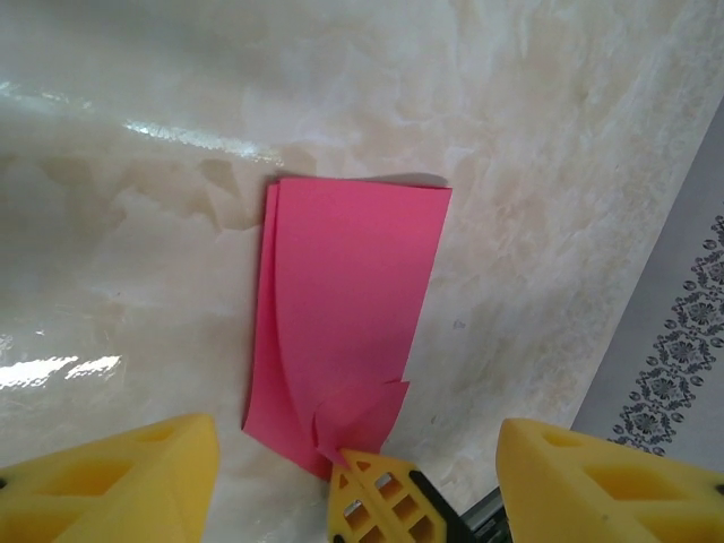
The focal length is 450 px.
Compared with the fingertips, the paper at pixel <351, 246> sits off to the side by 0.3 cm to the left.
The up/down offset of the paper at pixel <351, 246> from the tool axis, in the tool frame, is 0.7 cm up.
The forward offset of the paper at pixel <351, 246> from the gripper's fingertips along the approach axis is 8.8 cm.
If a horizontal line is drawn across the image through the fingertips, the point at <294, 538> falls below it.
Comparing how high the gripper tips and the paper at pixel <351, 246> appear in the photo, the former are lower.
